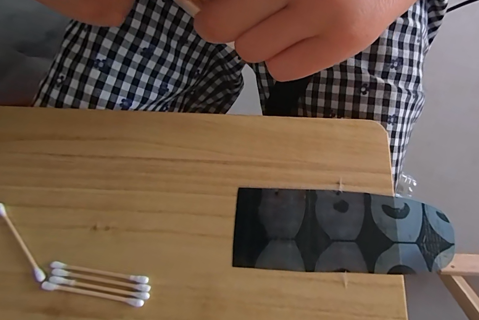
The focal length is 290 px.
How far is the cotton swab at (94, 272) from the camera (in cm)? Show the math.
Edges: (50, 264), (149, 280)
Actual size ≈ 7.3 cm
Size in pixels = √((149 - 50)² + (280 - 264)²) = 100 px
Distance from the camera = focal length × actual size / size in pixels = 290 × 7.3 / 100 = 21.2 cm
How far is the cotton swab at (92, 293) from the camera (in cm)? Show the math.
Edges: (41, 284), (143, 304)
Actual size ≈ 7.4 cm
Size in pixels = √((143 - 41)² + (304 - 284)²) = 104 px
Distance from the camera = focal length × actual size / size in pixels = 290 × 7.4 / 104 = 20.6 cm
